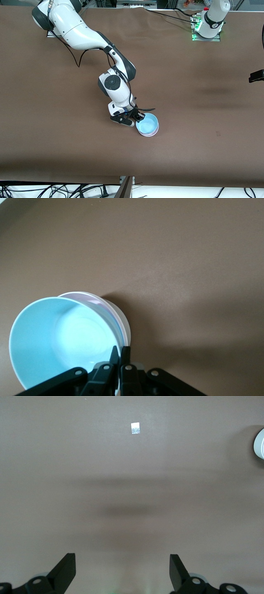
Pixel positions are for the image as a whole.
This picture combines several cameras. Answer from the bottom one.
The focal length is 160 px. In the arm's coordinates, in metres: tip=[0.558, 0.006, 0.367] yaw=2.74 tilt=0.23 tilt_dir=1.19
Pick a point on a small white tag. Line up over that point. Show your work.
Small white tag: at (135, 427)
Where the gripper would land: (129, 479)
Gap right in the picture ≈ 0.023 m
Gap up in the picture ≈ 0.155 m
Picture right, in the arm's axes = (cos(yaw), sin(yaw)) = (cos(2.74), sin(2.74)) = (-0.920, 0.391)
Picture up, in the arm's axes = (-sin(yaw), cos(yaw)) = (-0.391, -0.920)
Move = gap right × picture right + gap up × picture up = 0.023 × (-0.920, 0.391) + 0.155 × (-0.391, -0.920) = (-0.082, -0.134) m
Goal = tip + move = (0.558, 0.006) + (-0.082, -0.134) = (0.476, -0.128) m
Distance to move = √((-0.082)² + (-0.134)²) = 0.157 m
Lined up before the move (within 0.02 m)? 0.157 ≥ 0.02, so no
